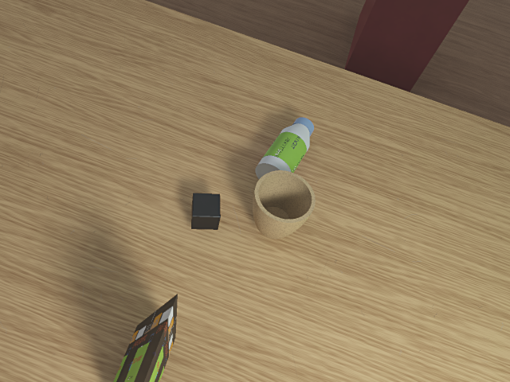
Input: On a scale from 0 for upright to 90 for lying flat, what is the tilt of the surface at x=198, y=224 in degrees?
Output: Approximately 0 degrees.
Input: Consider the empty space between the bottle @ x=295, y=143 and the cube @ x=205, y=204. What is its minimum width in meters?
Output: Approximately 0.068 m.
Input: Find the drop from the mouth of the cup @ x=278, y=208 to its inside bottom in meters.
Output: Approximately 0.059 m.
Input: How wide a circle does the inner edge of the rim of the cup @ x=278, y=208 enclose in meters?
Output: Approximately 0.063 m.
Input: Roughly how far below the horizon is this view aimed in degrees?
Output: Approximately 55 degrees.
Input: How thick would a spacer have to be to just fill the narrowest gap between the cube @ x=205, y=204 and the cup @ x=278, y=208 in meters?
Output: Approximately 0.038 m.
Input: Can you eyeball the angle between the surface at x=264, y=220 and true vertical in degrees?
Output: Approximately 5 degrees.
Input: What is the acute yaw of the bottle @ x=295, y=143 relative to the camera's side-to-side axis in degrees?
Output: Approximately 62 degrees.
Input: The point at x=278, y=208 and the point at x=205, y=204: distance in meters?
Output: Approximately 0.102 m.
